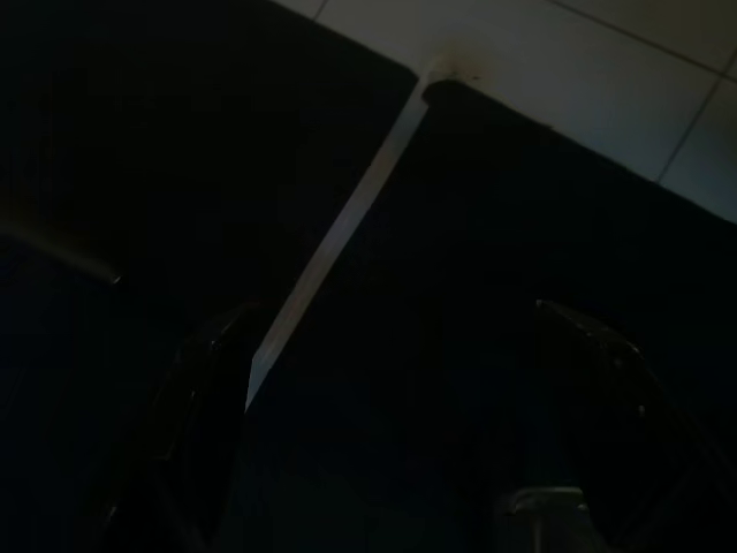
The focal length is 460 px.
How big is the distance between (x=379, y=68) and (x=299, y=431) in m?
0.54

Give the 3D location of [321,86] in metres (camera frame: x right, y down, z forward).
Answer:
(-0.073, -0.284, 0.696)

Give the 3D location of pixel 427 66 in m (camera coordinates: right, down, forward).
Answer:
(0.085, -0.308, 0.679)

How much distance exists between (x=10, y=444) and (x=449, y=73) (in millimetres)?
859

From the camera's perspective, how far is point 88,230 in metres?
0.72

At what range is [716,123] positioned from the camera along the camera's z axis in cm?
62.2

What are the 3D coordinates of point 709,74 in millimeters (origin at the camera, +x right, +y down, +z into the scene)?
(468, -276, 633)

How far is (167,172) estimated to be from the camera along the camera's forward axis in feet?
2.35

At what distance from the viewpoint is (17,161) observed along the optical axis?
0.75 meters

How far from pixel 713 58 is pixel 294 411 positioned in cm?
76.0

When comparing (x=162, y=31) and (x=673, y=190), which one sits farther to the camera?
(x=162, y=31)

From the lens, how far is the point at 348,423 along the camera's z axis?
63.5cm

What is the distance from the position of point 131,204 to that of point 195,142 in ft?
0.46

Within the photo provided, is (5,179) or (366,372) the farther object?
(5,179)

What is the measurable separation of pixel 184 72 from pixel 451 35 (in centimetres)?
41.8

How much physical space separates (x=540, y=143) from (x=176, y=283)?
568 mm

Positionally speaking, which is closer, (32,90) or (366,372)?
(366,372)

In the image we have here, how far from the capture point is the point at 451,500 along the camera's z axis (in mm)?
605

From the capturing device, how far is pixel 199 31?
729 millimetres

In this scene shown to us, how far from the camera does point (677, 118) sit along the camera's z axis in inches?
24.80

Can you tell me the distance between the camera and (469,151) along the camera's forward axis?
0.66 meters
